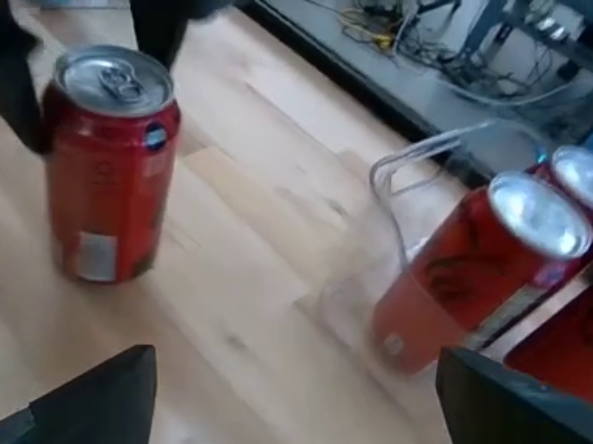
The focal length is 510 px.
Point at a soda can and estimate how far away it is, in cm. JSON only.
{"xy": [502, 250], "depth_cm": 23.4}
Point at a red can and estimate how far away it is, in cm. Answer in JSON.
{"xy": [109, 103], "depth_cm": 22.4}
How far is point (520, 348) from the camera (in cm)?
32.4
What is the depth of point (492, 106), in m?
2.583
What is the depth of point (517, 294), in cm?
24.0
